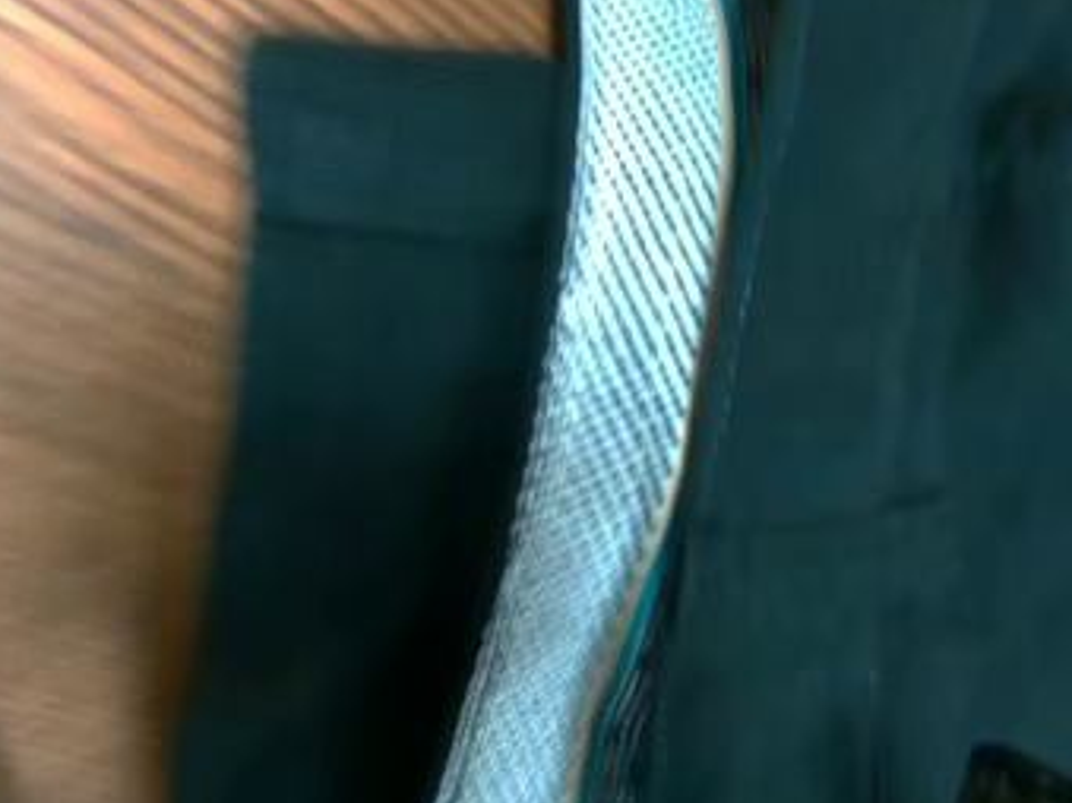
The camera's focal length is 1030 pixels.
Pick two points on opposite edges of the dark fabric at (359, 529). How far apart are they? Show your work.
True size ≈ 3.6 cm
Edge pixels: (222, 515), (501, 544)
Apparent size = sqrt((501 - 222)^2 + (544 - 515)^2) = 281 px
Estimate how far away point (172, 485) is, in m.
0.11
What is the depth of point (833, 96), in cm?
14.7
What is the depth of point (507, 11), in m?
0.12
